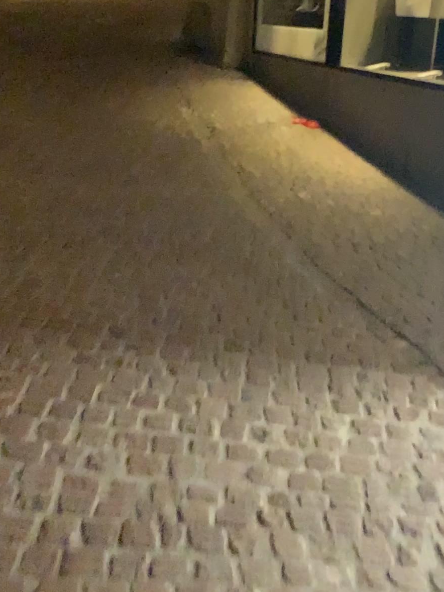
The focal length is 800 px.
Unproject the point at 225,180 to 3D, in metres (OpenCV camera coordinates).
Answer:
(0.02, -0.70, 4.81)

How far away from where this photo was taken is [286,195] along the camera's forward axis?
467 cm

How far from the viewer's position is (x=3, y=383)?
2507 mm

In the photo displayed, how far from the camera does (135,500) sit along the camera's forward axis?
211 centimetres

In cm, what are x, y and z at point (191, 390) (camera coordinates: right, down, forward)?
(-10, 31, 264)

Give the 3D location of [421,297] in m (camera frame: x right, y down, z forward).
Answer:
(0.90, 0.01, 3.57)

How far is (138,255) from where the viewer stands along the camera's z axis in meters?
3.59

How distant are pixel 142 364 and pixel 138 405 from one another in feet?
0.83

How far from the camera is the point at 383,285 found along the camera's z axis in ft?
11.9

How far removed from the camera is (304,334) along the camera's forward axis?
3131 mm

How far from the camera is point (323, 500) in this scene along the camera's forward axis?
2.21 meters

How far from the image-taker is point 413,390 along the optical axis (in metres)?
2.86

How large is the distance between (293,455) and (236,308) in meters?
0.97

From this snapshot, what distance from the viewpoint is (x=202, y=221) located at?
13.5 feet
